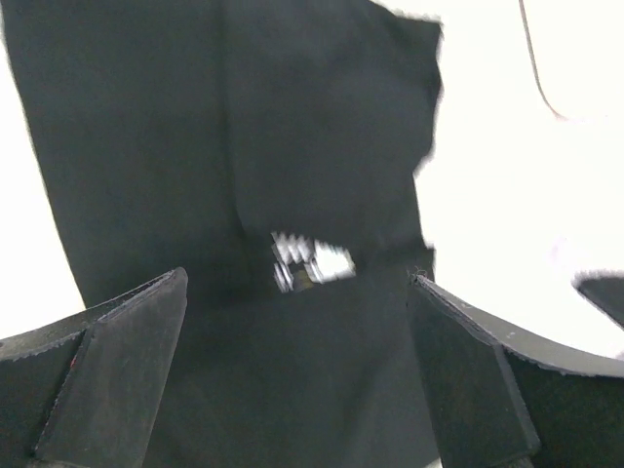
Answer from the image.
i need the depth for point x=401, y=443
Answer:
I'd say 33.2 centimeters.
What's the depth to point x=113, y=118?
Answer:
I'd estimate 22.9 centimeters.
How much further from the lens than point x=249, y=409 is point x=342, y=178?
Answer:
Around 4.3 centimeters, I think.
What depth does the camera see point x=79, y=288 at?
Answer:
Around 22.5 centimeters.
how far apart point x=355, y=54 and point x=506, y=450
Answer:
approx 31.5 centimeters
